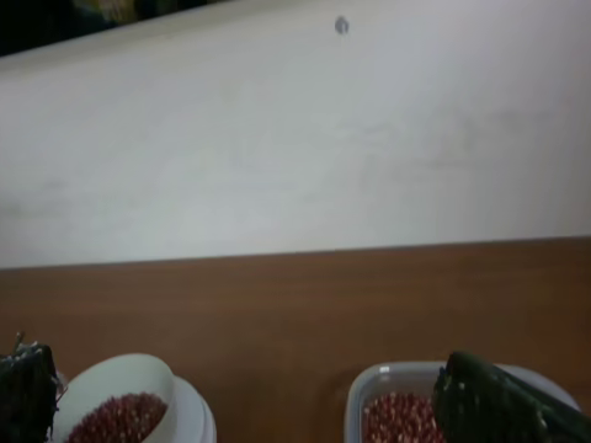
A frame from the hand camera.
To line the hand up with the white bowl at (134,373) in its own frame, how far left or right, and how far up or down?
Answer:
The gripper should go 0.120 m to the left and 0.235 m down.
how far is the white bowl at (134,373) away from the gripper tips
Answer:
It measures 0.349 m.
